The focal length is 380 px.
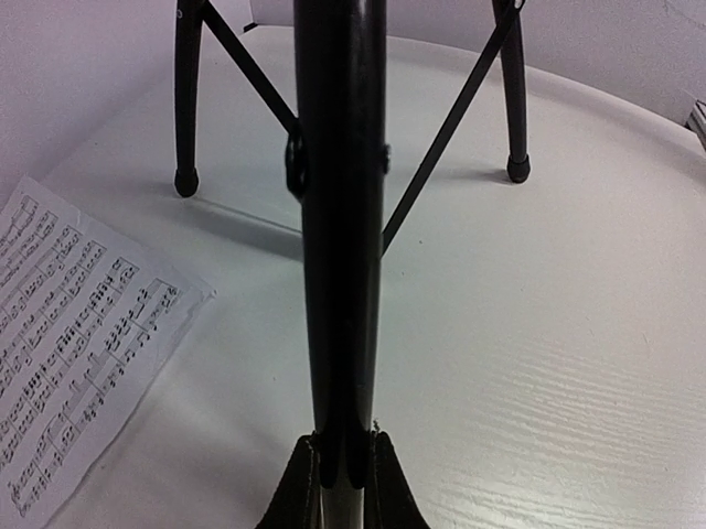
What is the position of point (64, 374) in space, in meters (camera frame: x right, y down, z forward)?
(-0.174, 0.073, 0.184)

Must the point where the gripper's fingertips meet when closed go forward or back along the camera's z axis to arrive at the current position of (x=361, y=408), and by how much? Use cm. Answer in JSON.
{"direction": "back", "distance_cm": 2.2}

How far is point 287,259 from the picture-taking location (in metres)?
0.231

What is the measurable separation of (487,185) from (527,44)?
0.334 meters

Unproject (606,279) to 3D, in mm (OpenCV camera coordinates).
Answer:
(176, 14, 209)

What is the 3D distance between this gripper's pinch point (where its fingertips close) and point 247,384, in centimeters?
10.2

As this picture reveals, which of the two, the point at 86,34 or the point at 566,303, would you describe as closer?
the point at 566,303

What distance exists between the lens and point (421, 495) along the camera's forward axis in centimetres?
14.4

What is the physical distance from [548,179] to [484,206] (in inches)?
2.94

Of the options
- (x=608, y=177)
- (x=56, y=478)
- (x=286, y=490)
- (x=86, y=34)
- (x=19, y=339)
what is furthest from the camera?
(x=86, y=34)

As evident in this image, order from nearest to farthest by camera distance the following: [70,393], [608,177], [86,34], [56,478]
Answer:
[56,478]
[70,393]
[608,177]
[86,34]

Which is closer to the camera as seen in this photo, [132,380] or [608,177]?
[132,380]

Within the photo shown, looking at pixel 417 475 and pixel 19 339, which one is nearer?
pixel 417 475

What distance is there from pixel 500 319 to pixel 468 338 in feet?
0.078

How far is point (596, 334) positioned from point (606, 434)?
0.061 metres

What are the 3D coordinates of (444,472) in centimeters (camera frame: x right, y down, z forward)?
(4.7, 9.8, 15.0)

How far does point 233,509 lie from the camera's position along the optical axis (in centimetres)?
14.2

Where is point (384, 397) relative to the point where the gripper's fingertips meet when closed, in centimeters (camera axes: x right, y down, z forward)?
(2.1, 1.5, 8.2)

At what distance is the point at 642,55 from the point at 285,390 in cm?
58.8

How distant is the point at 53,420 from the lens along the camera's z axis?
0.539 feet

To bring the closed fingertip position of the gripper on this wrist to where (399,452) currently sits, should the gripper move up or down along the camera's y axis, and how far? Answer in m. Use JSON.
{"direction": "down", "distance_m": 0.037}

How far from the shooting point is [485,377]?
17.8cm

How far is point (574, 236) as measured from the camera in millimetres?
232

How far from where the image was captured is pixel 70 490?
14.0 centimetres

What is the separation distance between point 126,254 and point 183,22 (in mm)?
165

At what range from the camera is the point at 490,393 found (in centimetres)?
17.2

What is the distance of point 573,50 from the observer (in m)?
0.402
